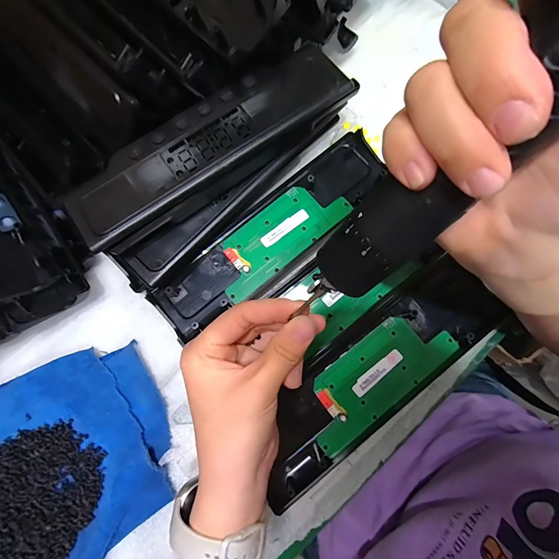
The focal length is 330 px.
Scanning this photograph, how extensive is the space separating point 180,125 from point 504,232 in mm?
240

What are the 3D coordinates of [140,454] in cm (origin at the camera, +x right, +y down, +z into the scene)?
(-10.8, 13.6, 25.6)

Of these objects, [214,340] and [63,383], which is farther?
[63,383]

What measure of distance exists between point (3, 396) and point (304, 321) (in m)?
0.270

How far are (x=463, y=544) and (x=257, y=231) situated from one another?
0.903ft

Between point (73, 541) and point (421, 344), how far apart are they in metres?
0.313

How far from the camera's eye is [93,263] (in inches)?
12.17

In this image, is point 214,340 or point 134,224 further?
point 134,224

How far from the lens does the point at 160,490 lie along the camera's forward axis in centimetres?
25.9

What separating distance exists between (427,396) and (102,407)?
0.274 meters

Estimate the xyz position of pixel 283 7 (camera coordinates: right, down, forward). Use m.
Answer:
(0.003, -0.212, 0.256)

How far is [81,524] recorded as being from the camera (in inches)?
10.03

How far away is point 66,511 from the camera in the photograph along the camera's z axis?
10.04 inches

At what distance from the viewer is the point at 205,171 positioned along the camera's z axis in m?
0.252

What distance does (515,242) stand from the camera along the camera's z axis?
0.138 meters

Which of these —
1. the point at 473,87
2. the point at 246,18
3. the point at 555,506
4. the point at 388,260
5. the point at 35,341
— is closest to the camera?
the point at 473,87

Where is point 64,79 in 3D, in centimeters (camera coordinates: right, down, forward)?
(-17.8, -16.5, 27.2)

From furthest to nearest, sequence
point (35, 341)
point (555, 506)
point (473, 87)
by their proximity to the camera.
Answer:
point (35, 341) → point (555, 506) → point (473, 87)

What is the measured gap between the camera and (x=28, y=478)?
0.264 meters

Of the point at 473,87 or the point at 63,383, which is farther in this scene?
the point at 63,383

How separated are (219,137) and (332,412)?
23.3 cm

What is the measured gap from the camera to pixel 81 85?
266 mm

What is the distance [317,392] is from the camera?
0.263m
